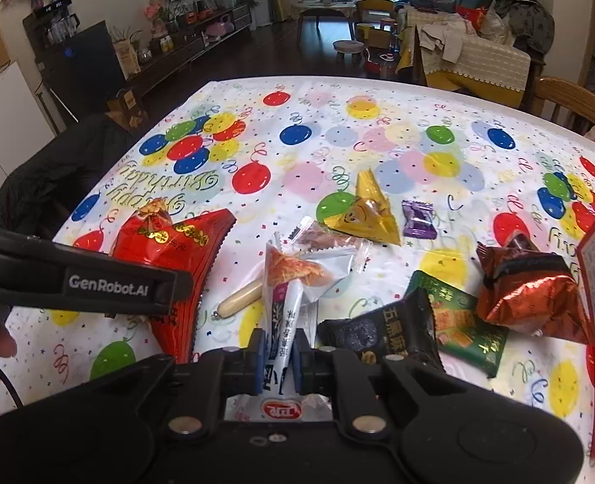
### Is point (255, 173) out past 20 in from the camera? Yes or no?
no

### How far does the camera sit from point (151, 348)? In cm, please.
20.5

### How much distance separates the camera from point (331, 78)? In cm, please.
47.2

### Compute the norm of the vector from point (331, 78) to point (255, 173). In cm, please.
27.3

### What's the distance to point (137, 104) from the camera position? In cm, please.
190.3

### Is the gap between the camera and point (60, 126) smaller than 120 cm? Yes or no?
no

